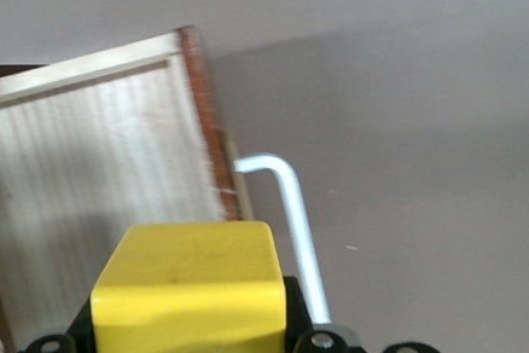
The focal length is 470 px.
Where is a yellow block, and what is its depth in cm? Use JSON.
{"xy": [190, 295], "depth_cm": 11.7}
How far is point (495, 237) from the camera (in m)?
0.413
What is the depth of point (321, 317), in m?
0.285
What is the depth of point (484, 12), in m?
0.388
